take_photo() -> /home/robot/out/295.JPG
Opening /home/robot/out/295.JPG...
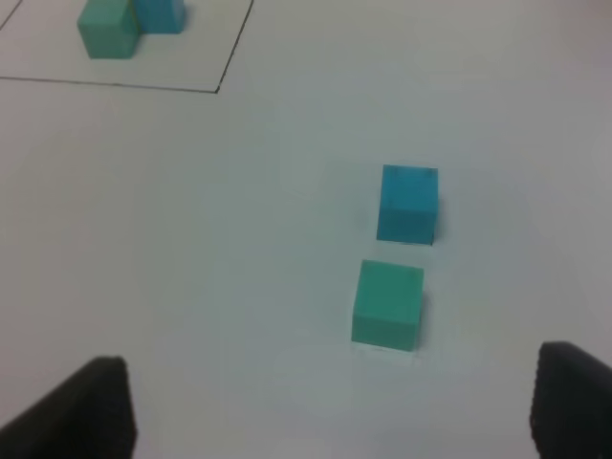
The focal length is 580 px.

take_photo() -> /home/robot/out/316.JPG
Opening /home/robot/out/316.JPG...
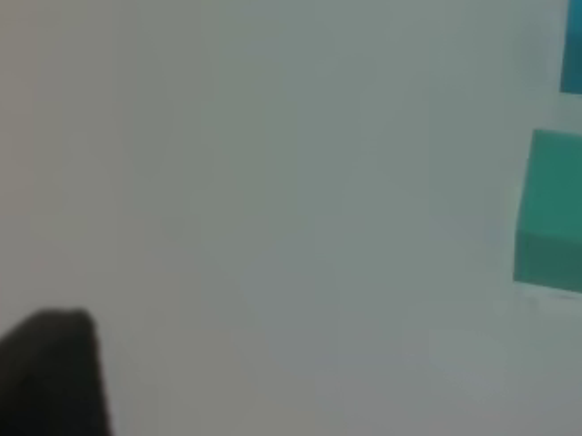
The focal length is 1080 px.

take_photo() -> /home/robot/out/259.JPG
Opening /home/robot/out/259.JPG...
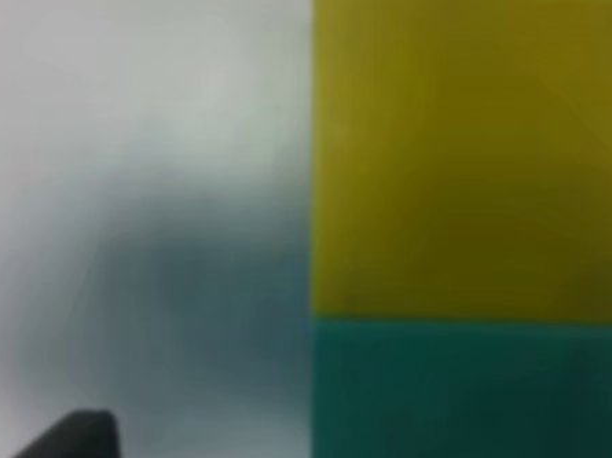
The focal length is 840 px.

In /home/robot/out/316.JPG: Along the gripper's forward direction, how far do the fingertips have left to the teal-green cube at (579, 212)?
It's 21.2 cm.
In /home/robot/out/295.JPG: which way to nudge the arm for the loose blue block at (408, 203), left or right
From what I can see, right.
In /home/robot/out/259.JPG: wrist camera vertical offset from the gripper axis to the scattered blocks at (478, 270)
2.9 cm up.
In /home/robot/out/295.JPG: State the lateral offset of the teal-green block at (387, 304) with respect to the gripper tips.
Approximately 5.3 cm to the right.
